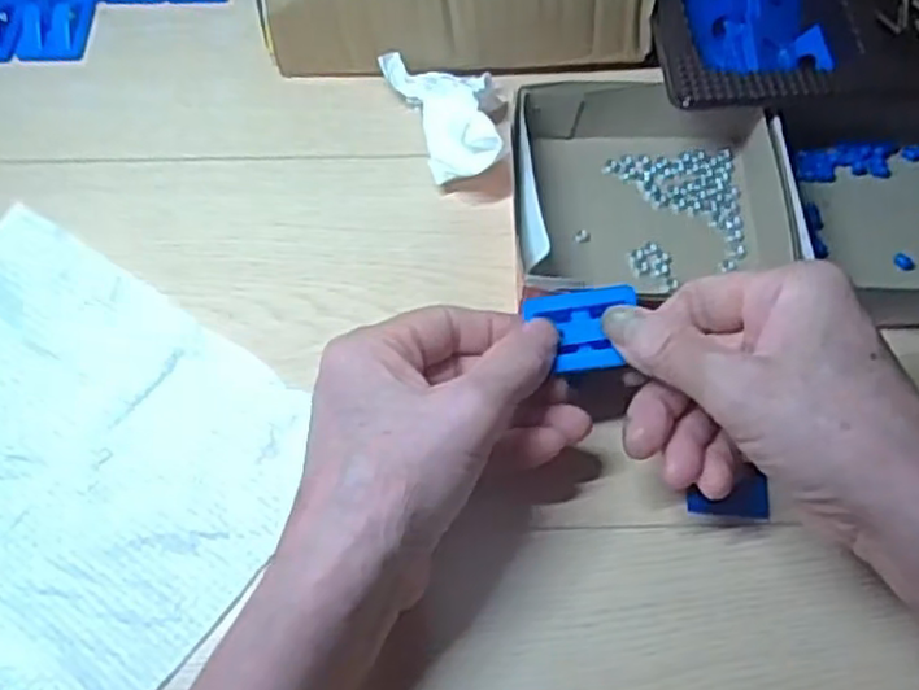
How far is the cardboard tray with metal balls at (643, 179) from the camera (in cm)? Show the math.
Edge pixels: (514, 197), (800, 197)
Real span ≈ 13.3 cm
Span in pixels = 800 - 514 = 286 px
Focal length ≈ 920 px
Distance from the camera = focal length × real span / span in pixels = 920 × 13.3 / 286 = 42.8 cm
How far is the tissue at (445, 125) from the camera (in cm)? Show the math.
Edge pixels: (396, 52), (458, 179)
Real span ≈ 7.0 cm
Span in pixels = √((458 - 396)² + (179 - 52)²) = 141 px
Distance from the camera = focal length × real span / span in pixels = 920 × 7.0 / 141 = 45.7 cm
